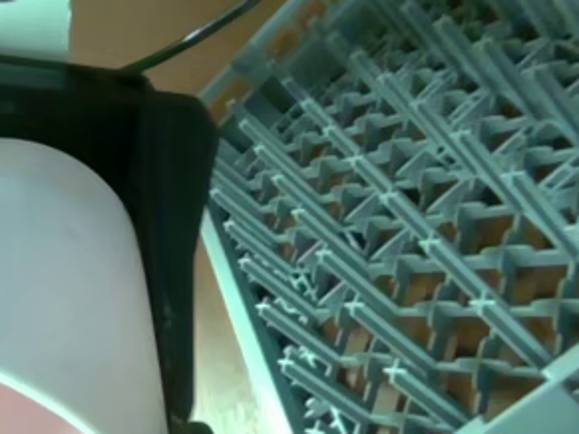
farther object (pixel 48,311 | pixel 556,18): pixel 556,18
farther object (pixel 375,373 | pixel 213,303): pixel 213,303
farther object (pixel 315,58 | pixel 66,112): pixel 315,58
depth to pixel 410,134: 563 mm
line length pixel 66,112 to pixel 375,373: 336 mm
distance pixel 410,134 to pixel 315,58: 158 mm
